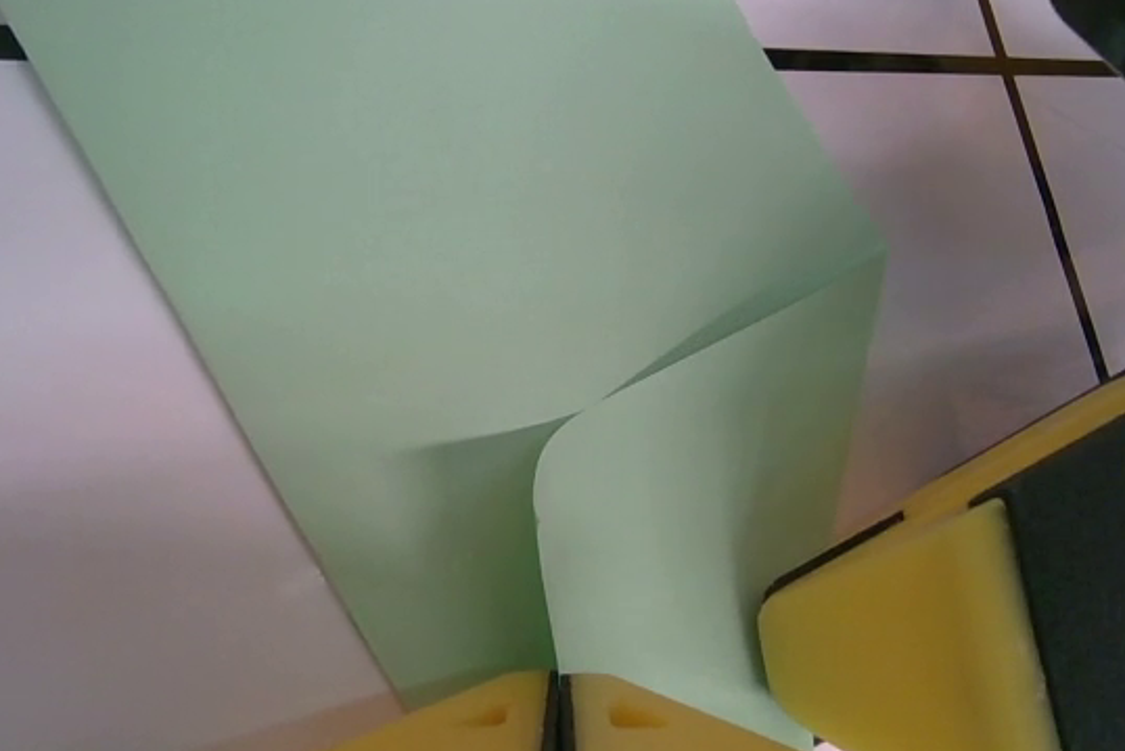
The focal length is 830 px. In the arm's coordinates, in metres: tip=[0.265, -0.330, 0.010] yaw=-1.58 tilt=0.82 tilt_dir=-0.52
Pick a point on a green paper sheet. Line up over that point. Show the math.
Green paper sheet: pixel (448, 170)
Spot straight below the gripper: (545, 708)
Offset right in the image ≈ -0.015 m
Offset up in the image ≈ 0.066 m
Image right, in the arm's axes = (cos(yaw), sin(yaw)) = (cos(-1.58), sin(-1.58)) = (-0.009, -1.000)
Image up, in the arm's axes = (-sin(yaw), cos(yaw)) = (1.000, -0.009)
Move = offset right × image right + offset up × image up = -0.015 × (-0.009, -1.000) + 0.066 × (1.000, -0.009) = (0.066, 0.014) m
Goal = tip + move = (0.265, -0.330) + (0.066, 0.014) = (0.331, -0.316) m
Length of the move = √(0.066² + 0.014²) = 0.067 m
Lined up to begin with (within 0.02 m)? 0.067 ≥ 0.02, so no
